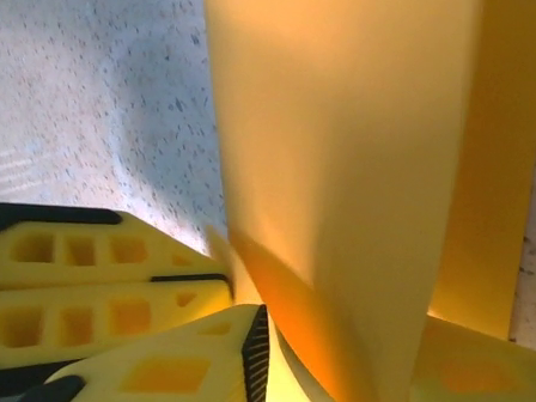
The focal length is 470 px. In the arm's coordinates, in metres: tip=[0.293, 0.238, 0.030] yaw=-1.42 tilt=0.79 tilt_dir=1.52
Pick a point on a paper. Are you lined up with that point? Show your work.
Paper: pixel (345, 101)
Spot straight below the gripper: (347, 306)
Offset right in the picture ≈ -0.007 m
Offset up in the picture ≈ 0.042 m
Picture right, in the arm's axes = (cos(yaw), sin(yaw)) = (cos(-1.42), sin(-1.42)) = (0.150, -0.989)
Picture up, in the arm's axes = (-sin(yaw), cos(yaw)) = (0.989, 0.150)
Move = offset right * picture right + offset up * picture up = -0.007 * (0.150, -0.989) + 0.042 * (0.989, 0.150) = (0.040, 0.013) m
Target = tip + move = (0.293, 0.238) + (0.040, 0.013) = (0.333, 0.251) m
Length of the move = sqrt(0.040^2 + 0.013^2) = 0.042 m
Lined up (within 0.02 m)? 0.042 >= 0.02, so no
